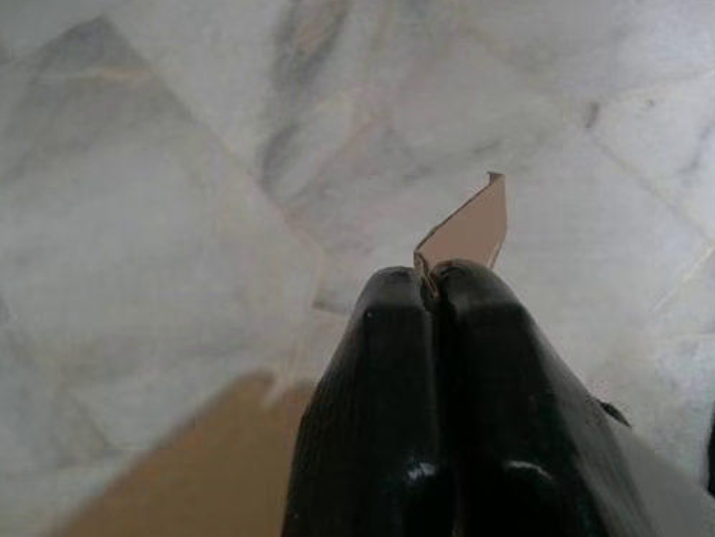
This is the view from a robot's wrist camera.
Input: Depth reading at point (701, 29) (inches)? Number only.
Output: 25.9
Input: Please tell me the depth of point (537, 154) as seen from the camera. (in inches) Number only.
Output: 26.1
Input: Tell me the distance from the viewpoint to point (129, 72). (in inches) Number only.
Output: 30.0
Input: Now determine: point (339, 353) or point (234, 117), which is farther from the camera?
Output: point (234, 117)
Input: What is the depth value of point (283, 247) (inches)? Number only.
Output: 27.2
Input: Distance of point (91, 408) from the lens (inches)? Number only.
Output: 27.9
Input: Please determine how far apart point (91, 408) and point (537, 154) are. (in inches) Number only.
Output: 23.7
